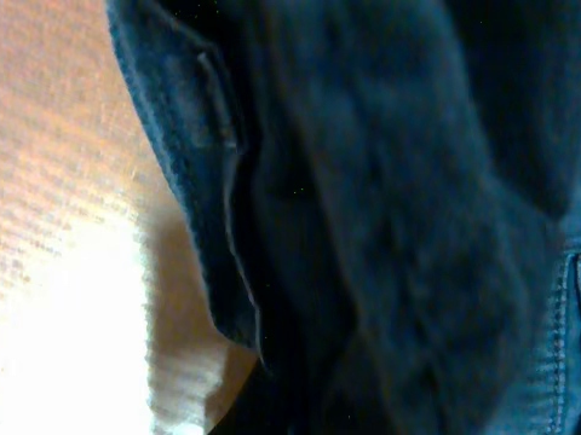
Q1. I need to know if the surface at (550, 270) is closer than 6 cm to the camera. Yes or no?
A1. No

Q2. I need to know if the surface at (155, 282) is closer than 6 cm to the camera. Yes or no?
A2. No

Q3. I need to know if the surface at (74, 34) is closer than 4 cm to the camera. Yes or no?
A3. No

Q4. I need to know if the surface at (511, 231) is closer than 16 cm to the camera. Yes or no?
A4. Yes

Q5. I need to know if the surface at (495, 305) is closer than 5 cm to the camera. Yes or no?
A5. No

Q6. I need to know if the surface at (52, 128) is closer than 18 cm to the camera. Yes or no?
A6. Yes

